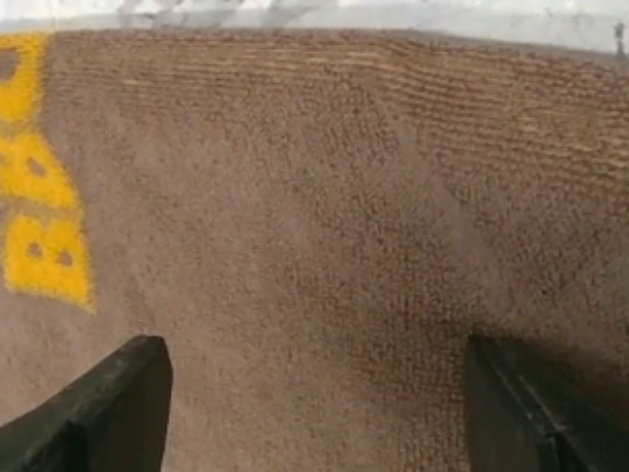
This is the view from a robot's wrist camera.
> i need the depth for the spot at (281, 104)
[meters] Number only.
0.162
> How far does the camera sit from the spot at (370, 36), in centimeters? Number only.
15.0
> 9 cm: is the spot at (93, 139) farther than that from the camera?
yes
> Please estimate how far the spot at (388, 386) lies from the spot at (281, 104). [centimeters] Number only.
5.5
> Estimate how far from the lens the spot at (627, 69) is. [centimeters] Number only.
12.6
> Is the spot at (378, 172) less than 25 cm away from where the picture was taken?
yes
